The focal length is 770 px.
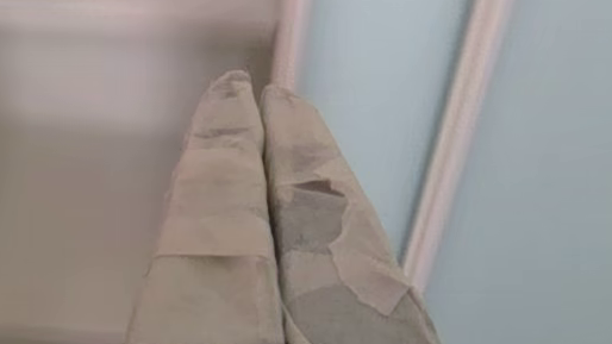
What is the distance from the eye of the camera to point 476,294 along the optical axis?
32.98 inches

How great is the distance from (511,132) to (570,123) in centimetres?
5.0

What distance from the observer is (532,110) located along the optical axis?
0.712m

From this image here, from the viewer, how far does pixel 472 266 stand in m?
0.813

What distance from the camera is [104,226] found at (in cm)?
116.5

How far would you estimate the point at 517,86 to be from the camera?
69.9 cm

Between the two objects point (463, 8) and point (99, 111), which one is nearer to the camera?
point (463, 8)

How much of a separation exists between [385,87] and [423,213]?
136 mm

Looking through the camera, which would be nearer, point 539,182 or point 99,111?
point 539,182

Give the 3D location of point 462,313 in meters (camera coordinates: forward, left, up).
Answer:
(0.851, -0.158, -0.148)

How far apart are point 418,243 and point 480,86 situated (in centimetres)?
17.9

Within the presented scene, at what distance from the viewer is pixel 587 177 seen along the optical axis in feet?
2.485

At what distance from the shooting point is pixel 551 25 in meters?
0.668

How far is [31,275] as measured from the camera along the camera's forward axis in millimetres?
1058

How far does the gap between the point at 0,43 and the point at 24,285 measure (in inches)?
16.11

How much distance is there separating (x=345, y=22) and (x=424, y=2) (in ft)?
0.220

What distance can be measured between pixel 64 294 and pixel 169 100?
41.6 cm

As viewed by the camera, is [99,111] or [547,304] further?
[99,111]

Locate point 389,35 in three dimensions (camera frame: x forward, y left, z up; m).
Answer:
(0.691, -0.070, 0.120)

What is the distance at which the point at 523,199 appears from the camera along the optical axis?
767 millimetres

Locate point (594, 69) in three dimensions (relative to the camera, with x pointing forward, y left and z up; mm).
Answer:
(692, -238, 87)
